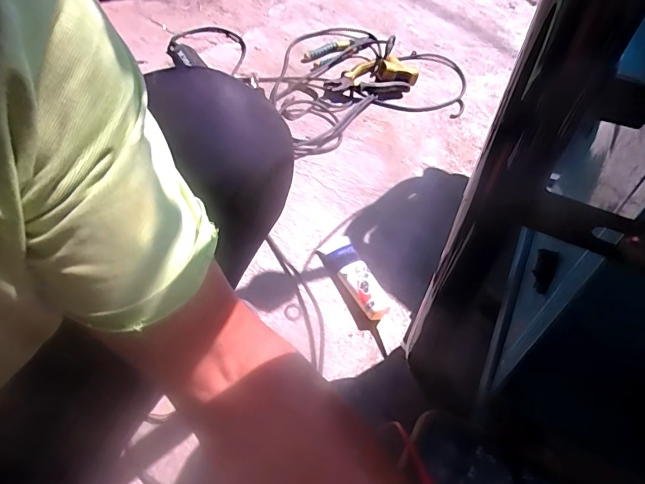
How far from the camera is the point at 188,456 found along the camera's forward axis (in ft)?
1.90

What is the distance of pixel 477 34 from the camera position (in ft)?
3.99

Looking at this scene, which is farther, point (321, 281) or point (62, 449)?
point (321, 281)

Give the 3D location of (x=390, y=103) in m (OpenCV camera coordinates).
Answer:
(0.157, -0.317, 1.020)

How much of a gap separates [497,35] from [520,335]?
3.464 feet

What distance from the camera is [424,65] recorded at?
1104 millimetres

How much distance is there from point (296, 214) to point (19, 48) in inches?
25.73

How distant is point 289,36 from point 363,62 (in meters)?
0.19

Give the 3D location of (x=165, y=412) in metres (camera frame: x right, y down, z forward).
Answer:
(-0.214, 0.232, 0.606)

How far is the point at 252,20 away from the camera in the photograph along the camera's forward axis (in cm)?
114.2

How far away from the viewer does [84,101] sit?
0.655 ft

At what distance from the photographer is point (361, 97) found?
100.3cm

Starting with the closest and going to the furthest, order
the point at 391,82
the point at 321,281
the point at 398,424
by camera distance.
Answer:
the point at 398,424, the point at 321,281, the point at 391,82

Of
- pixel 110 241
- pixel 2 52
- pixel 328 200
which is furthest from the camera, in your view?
pixel 328 200

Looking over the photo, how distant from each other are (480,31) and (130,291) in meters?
1.28

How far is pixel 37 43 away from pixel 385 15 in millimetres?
1222

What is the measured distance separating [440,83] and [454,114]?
4.32 inches

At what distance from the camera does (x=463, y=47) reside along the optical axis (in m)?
1.17

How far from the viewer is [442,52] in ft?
3.79

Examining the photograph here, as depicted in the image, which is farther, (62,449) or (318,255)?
(318,255)

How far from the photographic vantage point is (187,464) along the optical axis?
1.879 ft

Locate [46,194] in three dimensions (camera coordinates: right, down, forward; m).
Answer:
(-0.128, -0.022, 0.206)

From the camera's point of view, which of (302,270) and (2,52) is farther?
(302,270)
